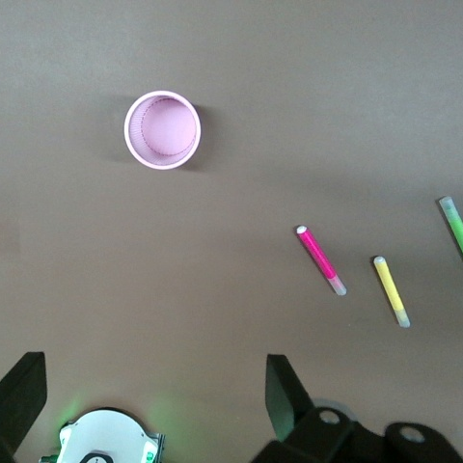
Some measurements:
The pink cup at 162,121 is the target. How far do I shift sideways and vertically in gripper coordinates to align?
The in-plane displacement from the gripper axis to the pink cup at 162,121 amounts to 0.5 inches to the left and 7.5 inches up.
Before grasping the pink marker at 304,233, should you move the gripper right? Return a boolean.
true
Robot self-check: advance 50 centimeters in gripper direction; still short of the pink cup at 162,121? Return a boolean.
false
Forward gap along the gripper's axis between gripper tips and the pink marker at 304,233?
The pink marker at 304,233 lies ahead of the gripper tips, along the gripper axis, by 15.6 inches.
